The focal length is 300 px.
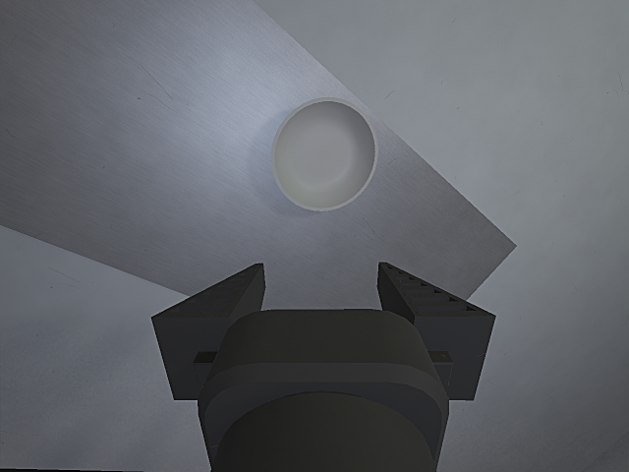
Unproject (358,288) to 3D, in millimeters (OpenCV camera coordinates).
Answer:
(51, 61, 348)

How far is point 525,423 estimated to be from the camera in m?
0.62

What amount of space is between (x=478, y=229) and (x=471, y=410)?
1.253ft

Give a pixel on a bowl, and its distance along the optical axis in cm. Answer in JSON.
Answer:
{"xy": [324, 153], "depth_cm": 26.6}

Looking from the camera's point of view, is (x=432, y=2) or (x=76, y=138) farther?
(x=432, y=2)

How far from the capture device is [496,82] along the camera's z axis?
28.5cm

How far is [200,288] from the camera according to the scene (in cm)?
29.5

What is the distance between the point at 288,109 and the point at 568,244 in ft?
1.39

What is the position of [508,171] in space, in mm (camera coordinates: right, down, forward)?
(216, -72, 334)

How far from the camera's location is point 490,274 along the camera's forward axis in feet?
1.31

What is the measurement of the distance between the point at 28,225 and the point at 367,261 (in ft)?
0.99

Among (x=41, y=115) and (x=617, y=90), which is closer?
(x=41, y=115)

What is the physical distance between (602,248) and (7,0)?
0.68 metres

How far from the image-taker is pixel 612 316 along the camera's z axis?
0.53 m

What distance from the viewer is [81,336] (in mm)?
286

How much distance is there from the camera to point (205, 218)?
26.7 centimetres

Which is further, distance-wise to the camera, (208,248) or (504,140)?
(504,140)

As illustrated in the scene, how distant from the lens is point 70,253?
0.25 metres
